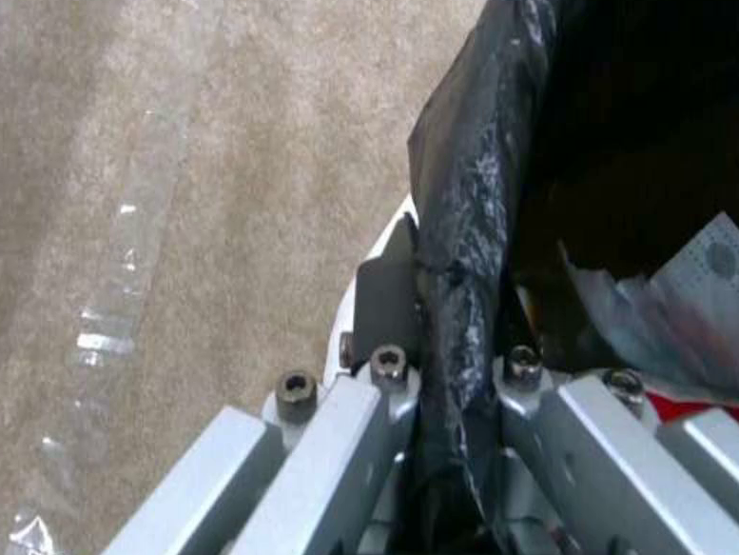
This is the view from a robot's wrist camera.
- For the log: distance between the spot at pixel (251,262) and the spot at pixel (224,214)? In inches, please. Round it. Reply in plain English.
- The segment joining the spot at pixel (251,262) and the spot at pixel (224,214) has a length of 2 inches.
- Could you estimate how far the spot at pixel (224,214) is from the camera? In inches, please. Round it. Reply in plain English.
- In this image, the depth of the spot at pixel (224,214) is roughly 20 inches.
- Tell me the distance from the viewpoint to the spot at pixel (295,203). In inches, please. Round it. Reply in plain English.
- The spot at pixel (295,203) is at a depth of 21 inches.
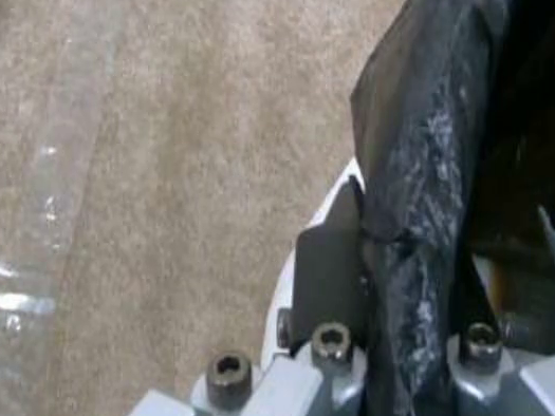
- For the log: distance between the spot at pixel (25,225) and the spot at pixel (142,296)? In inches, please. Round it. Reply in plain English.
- The segment joining the spot at pixel (25,225) and the spot at pixel (142,296) has a length of 4 inches.
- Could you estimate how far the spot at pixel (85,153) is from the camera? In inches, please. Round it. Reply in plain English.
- In this image, the depth of the spot at pixel (85,153) is roughly 19 inches.
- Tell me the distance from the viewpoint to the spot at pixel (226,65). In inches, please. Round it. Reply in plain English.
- The spot at pixel (226,65) is at a depth of 22 inches.
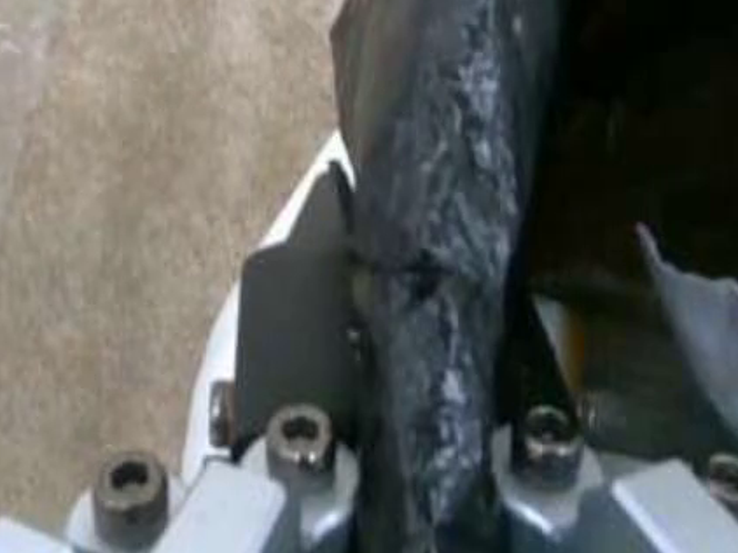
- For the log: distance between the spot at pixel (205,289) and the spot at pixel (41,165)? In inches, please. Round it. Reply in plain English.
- The segment joining the spot at pixel (205,289) and the spot at pixel (41,165) has a length of 5 inches.
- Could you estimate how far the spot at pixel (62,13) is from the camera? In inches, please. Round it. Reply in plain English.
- In this image, the depth of the spot at pixel (62,13) is roughly 22 inches.
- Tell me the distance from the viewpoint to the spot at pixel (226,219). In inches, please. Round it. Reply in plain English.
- The spot at pixel (226,219) is at a depth of 21 inches.
